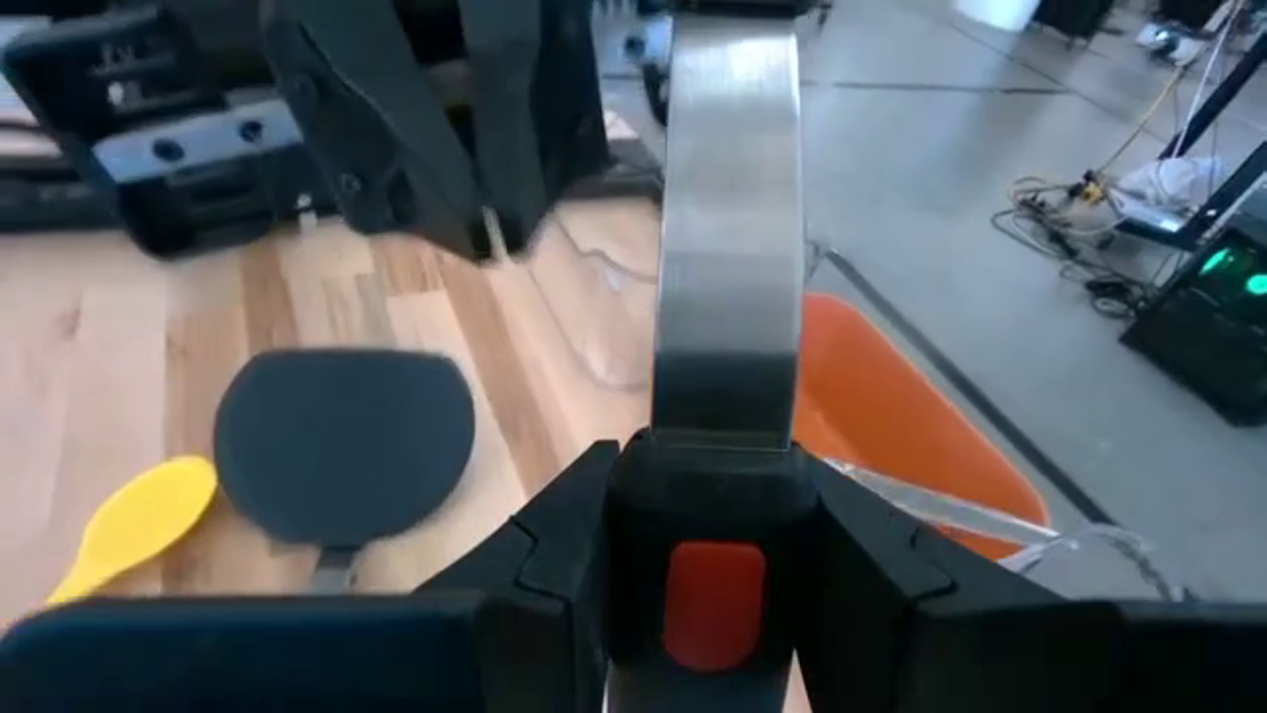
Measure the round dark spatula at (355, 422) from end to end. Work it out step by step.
Physical span ~ 12.0 cm
Edge pixels: (253, 519), (427, 355)
Span in pixels = sqrt((427 - 253)**2 + (519 - 355)**2) = 239 px
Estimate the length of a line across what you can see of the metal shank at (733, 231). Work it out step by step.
Physical span ~ 1.7 cm
Edge pixels: (664, 227), (802, 235)
Span in pixels = sqrt((802 - 664)**2 + (235 - 227)**2) = 138 px
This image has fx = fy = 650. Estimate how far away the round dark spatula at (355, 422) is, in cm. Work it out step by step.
Depth = focal length * physical span / span in pixels = 650 * 12.0 / 239 = 32.6 cm
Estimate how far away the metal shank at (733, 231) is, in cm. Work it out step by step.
Depth = focal length * physical span / span in pixels = 650 * 1.7 / 138 = 8.0 cm
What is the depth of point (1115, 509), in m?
1.716
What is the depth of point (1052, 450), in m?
1.838
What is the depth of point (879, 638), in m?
0.064
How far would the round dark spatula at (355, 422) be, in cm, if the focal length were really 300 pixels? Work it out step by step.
Depth = focal length * physical span / span in pixels = 300 * 12.0 / 239 = 15.1 cm
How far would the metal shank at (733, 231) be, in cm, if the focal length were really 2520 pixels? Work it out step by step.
Depth = focal length * physical span / span in pixels = 2520 * 1.7 / 138 = 31.0 cm
